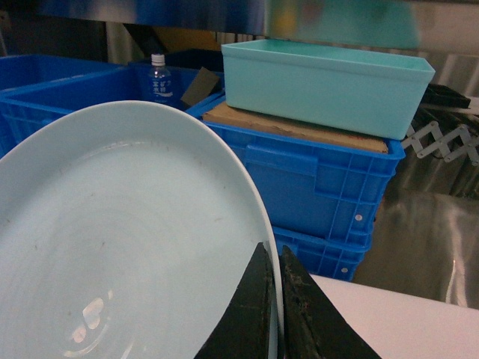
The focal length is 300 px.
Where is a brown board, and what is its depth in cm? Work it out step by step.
Pixel: (292, 129)
Edge pixels: (208, 110), (386, 145)
Span in pixels = sqrt((386 - 208)^2 + (145 - 110)^2) = 181 px
Physical span: about 28.4 cm
Distance = focal length * physical span / span in pixels = 300 * 28.4 / 181 = 47.1 cm
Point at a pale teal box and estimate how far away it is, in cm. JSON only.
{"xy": [325, 83], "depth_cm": 44.9}
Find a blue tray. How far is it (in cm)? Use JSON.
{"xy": [299, 183], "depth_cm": 45.2}
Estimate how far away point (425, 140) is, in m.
1.249
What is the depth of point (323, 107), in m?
0.469
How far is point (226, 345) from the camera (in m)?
0.061
